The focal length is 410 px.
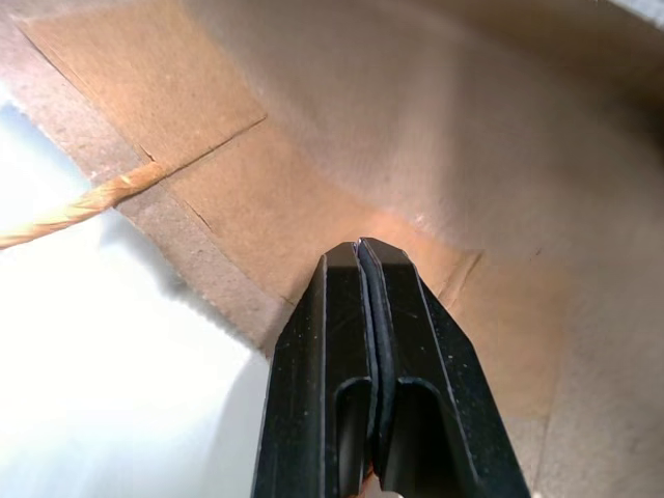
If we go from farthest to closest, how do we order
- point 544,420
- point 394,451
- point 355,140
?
point 355,140 > point 544,420 > point 394,451

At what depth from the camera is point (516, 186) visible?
12.9 centimetres

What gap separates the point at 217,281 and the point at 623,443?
9.3 centimetres

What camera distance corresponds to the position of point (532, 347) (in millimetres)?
101

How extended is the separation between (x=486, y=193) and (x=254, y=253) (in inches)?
2.92

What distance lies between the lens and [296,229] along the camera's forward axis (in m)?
0.105

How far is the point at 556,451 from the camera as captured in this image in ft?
0.279

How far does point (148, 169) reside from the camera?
93 millimetres

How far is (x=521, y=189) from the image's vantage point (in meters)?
0.128

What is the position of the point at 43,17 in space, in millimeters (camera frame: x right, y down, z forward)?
(-70, -57, 101)

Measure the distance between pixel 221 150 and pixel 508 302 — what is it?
0.085 meters

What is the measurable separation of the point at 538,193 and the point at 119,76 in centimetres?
12.4

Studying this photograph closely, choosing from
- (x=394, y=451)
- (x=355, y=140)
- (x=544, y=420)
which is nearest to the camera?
(x=394, y=451)

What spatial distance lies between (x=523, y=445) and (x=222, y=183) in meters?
0.090

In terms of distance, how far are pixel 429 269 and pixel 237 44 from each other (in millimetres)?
88

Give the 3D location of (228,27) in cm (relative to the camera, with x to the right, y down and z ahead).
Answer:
(-3.0, -6.7, 12.5)

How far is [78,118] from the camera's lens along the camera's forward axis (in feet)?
0.301

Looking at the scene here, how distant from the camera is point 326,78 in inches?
5.12

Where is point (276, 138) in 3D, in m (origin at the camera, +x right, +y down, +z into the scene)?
(-0.015, -0.032, 0.119)

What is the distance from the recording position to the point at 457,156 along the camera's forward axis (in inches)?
5.12

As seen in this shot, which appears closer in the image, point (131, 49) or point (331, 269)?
point (331, 269)

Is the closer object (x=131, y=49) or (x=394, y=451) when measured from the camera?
(x=394, y=451)
